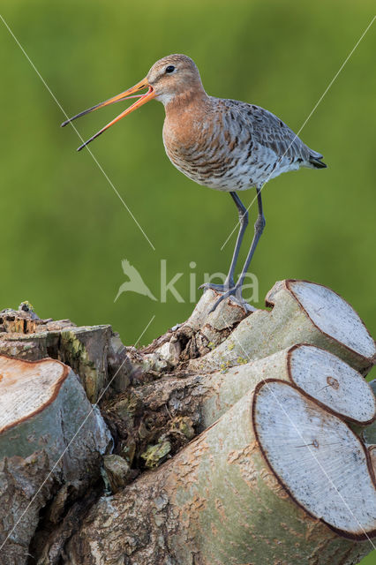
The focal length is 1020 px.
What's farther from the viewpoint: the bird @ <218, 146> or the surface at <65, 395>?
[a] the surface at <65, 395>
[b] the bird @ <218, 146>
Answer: [b] the bird @ <218, 146>
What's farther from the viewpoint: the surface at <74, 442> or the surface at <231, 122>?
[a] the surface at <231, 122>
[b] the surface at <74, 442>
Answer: [a] the surface at <231, 122>
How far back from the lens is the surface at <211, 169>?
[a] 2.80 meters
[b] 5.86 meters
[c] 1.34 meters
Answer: [c] 1.34 meters
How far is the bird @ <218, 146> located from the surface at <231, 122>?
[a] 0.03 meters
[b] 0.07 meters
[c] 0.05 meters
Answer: [c] 0.05 meters
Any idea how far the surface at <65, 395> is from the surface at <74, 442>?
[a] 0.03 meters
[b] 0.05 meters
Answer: [b] 0.05 meters
